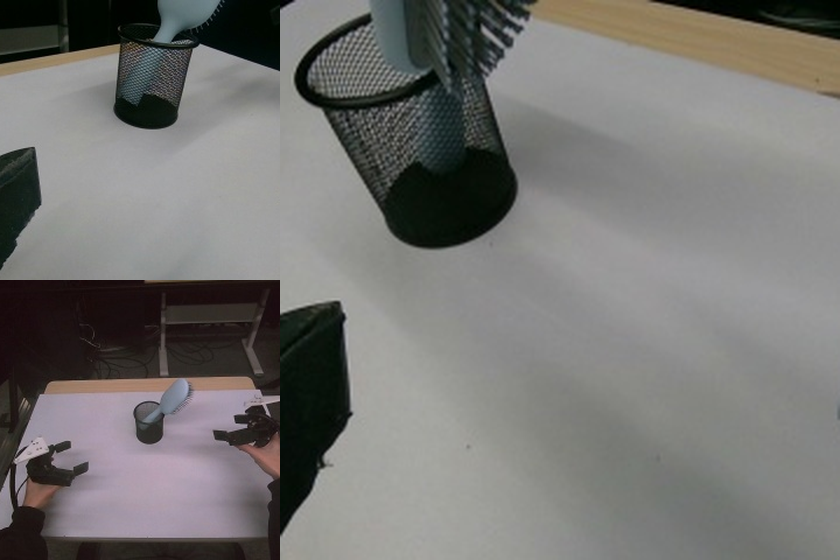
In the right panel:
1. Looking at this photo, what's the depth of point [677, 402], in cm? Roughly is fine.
~21cm.
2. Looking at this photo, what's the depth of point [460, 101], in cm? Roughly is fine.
~23cm.
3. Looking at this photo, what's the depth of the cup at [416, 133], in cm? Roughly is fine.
~23cm.
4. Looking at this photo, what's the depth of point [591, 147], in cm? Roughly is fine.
~32cm.
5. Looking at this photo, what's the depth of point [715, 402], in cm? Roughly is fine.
~21cm.
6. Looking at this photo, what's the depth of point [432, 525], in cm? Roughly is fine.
~20cm.
